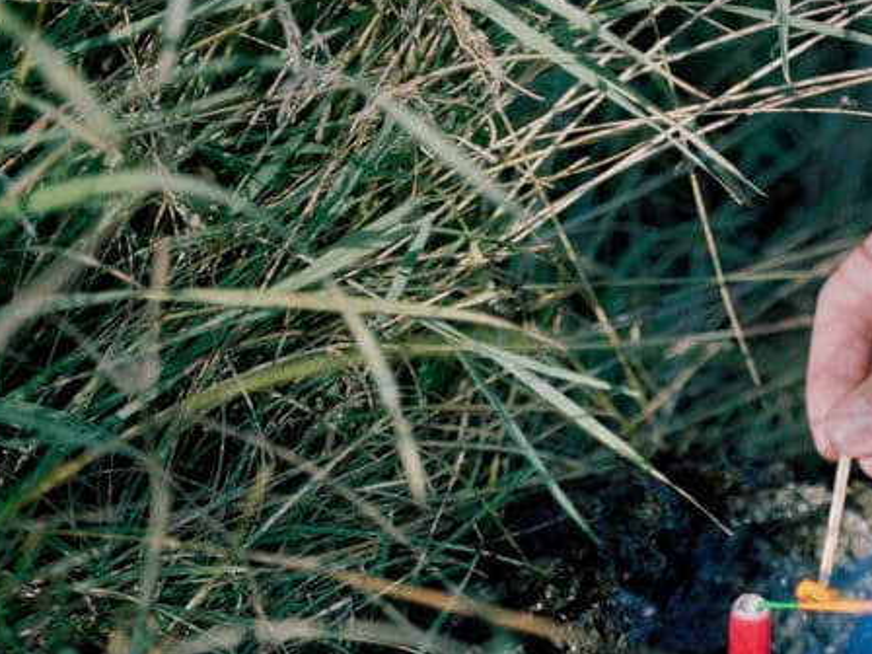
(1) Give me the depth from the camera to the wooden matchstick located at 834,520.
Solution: about 70.3 cm
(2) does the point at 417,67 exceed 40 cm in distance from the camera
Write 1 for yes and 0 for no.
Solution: 1
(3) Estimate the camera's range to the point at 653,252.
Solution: about 87.3 cm
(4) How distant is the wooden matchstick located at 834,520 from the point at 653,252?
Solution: about 20.9 cm
